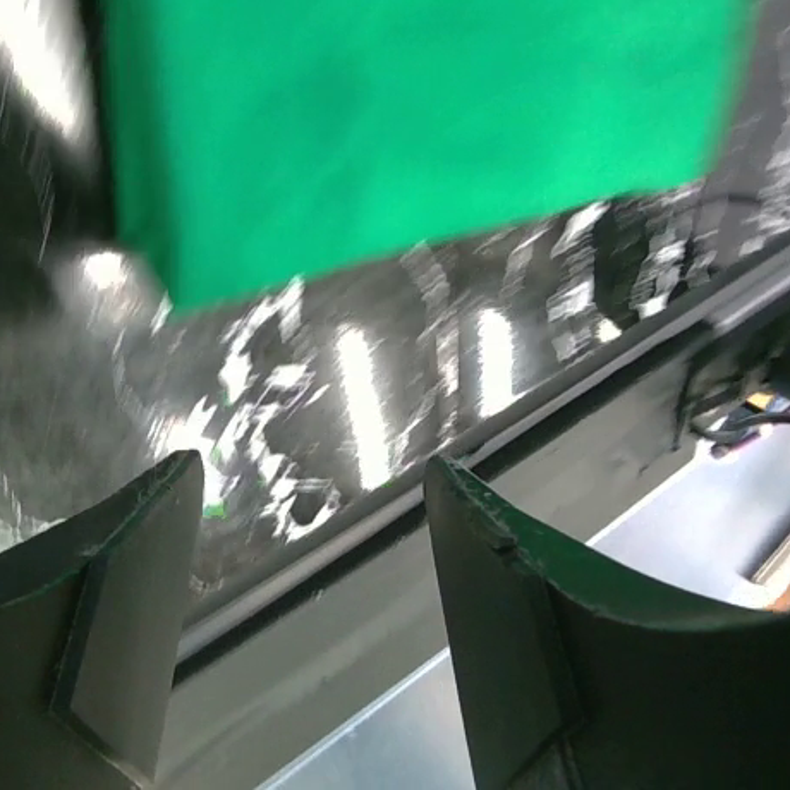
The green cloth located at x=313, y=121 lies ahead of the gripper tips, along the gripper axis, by 0.061m.
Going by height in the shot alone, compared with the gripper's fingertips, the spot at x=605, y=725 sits lower.
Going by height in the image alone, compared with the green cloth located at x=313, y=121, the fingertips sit lower.
